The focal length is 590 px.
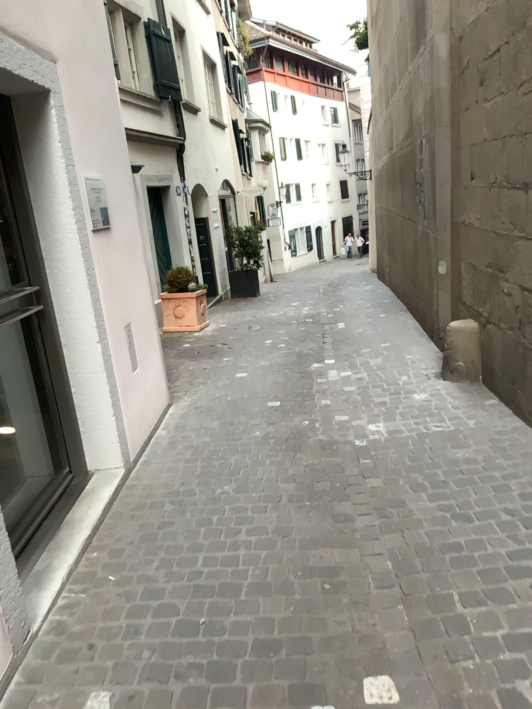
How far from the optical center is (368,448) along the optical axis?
142 inches

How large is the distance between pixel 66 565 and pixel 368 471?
5.36 ft

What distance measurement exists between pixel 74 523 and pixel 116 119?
2.53 metres

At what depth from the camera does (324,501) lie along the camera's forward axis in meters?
3.02

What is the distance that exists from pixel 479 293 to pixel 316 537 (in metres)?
2.63

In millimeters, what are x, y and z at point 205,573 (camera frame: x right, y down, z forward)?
(-259, 924, 2484)

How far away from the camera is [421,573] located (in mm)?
2363

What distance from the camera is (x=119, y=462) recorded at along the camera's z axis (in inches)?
134

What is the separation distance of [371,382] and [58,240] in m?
2.78

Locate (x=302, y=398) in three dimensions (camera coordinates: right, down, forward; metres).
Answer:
(0.28, 0.37, 4.69)

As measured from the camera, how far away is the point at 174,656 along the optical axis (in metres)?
2.03

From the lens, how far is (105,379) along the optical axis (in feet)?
11.1

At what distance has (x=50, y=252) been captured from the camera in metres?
3.11

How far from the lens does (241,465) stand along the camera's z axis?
3.53 metres

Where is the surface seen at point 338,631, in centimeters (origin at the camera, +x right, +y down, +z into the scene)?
(25, 99, 210)

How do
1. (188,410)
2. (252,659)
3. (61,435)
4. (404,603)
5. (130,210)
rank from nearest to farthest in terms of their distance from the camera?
(252,659) < (404,603) < (61,435) < (130,210) < (188,410)

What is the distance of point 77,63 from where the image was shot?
11.5 ft

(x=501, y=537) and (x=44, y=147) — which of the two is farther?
(x=44, y=147)

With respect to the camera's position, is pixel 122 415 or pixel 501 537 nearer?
pixel 501 537

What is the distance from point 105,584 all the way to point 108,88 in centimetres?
297

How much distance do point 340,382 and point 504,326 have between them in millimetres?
1467

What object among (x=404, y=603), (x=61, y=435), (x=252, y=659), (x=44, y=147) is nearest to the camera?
(x=252, y=659)

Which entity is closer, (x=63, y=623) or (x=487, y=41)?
(x=63, y=623)
